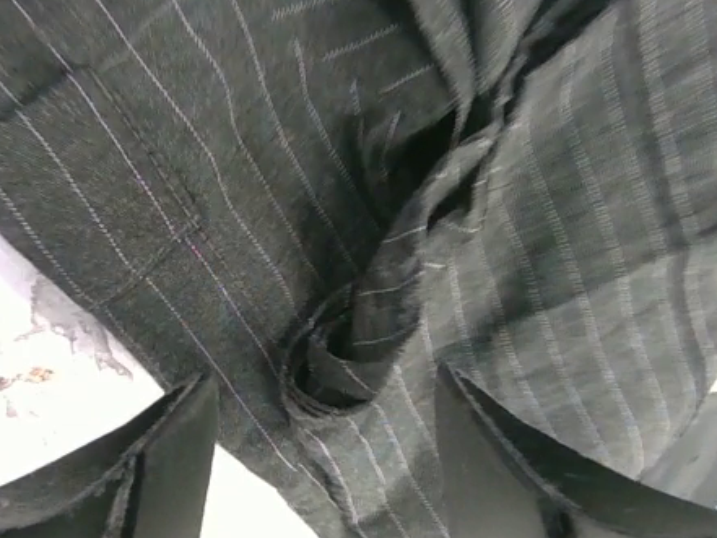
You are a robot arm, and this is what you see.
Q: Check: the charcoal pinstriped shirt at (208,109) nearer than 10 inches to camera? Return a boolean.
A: true
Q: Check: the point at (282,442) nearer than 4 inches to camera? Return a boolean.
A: false
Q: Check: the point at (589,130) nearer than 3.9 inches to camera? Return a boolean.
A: false
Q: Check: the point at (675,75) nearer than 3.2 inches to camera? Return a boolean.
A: false
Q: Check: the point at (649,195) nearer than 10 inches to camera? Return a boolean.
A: true
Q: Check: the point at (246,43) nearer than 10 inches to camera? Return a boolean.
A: true
